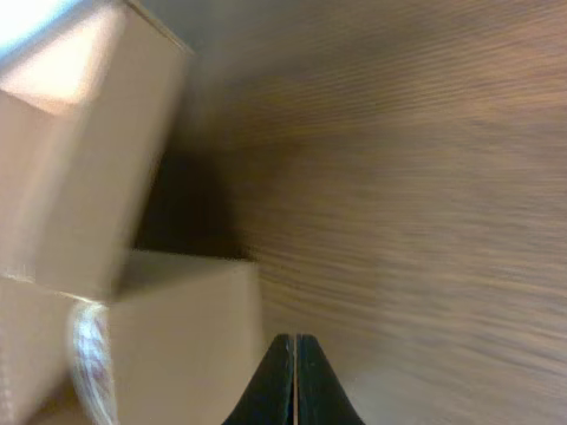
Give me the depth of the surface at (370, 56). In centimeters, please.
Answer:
That's 17.9 cm.
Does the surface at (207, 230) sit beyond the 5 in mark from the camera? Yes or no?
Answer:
yes
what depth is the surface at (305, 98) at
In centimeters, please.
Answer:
Looks like 20.4 cm.
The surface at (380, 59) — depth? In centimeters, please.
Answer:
17.6 cm.
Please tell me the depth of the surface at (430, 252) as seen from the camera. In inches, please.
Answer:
Maybe 6.8 in.
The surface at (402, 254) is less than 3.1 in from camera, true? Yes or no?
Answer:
no
